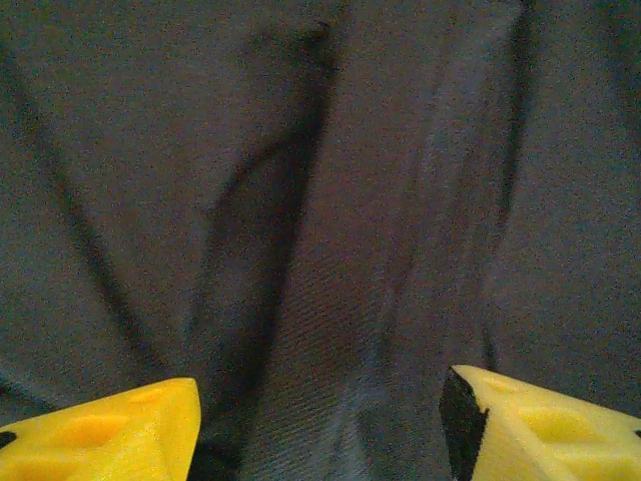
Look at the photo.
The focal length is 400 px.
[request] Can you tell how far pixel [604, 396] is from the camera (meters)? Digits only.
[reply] 0.145
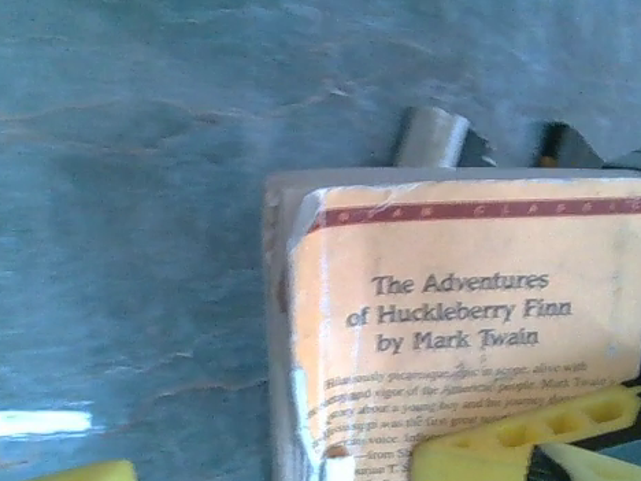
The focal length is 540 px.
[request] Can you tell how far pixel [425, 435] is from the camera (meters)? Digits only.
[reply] 0.148
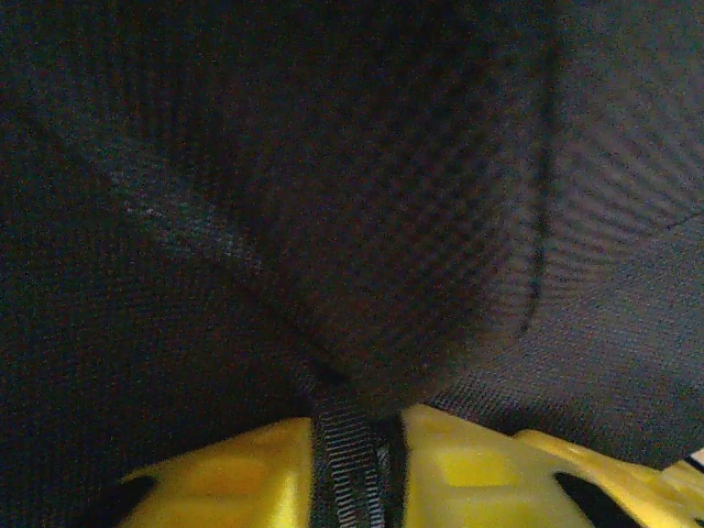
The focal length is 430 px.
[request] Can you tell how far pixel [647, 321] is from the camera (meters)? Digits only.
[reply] 0.096
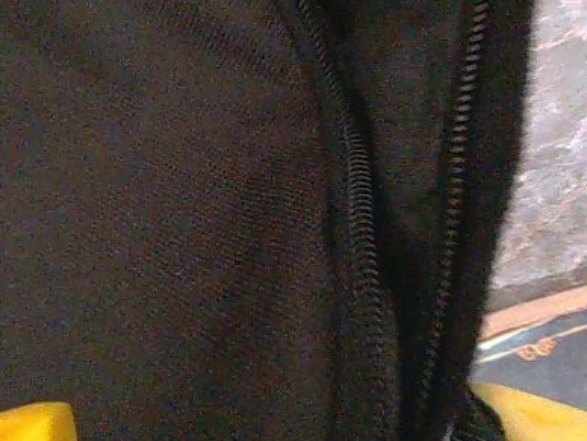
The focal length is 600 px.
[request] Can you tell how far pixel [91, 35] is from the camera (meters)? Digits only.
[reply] 0.158
